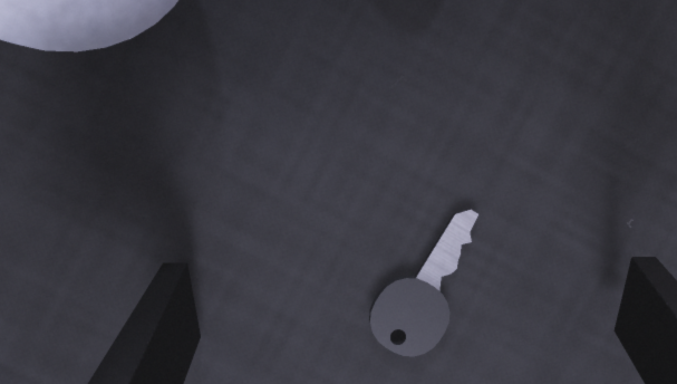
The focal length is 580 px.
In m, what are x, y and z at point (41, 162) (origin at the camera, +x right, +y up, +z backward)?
(-0.069, 0.007, -0.138)

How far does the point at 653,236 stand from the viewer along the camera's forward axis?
144 mm

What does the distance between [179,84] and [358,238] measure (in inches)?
2.21

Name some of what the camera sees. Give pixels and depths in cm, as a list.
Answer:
- key [421, 295]: 14.1 cm

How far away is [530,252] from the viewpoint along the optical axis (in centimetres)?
14.3

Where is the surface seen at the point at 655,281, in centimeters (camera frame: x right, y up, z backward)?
(6.7, -1.9, -11.9)

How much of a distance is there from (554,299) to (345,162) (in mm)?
64

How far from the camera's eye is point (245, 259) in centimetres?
14.2

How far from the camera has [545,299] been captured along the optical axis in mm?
145

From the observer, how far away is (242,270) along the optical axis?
0.465ft

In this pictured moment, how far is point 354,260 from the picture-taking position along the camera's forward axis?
0.467ft

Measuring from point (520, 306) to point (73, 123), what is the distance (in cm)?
11.7

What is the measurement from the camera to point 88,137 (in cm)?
13.8

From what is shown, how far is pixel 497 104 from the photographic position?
0.140m
